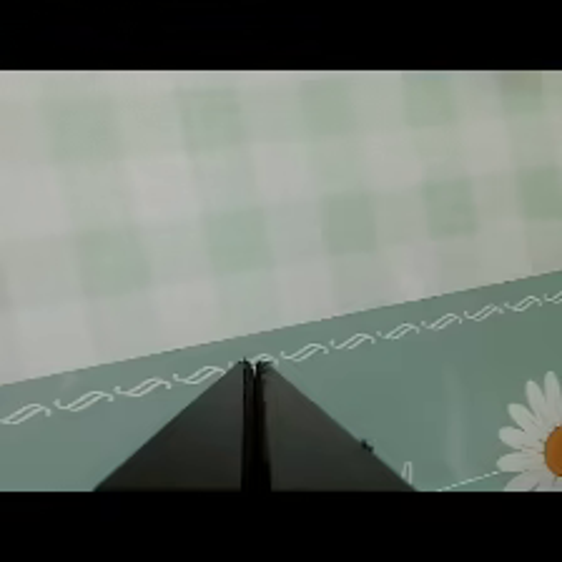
600 mm: is pixel (460, 430) farther than that from the camera? Answer in JSON. -> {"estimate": false}
What's the distance to pixel (329, 282) from the camera position? (in millimetres) Answer in JSON. -> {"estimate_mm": 392}
I'd like the distance from the camera to pixel (447, 186). (in millimetres) Answer in JSON. -> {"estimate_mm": 416}
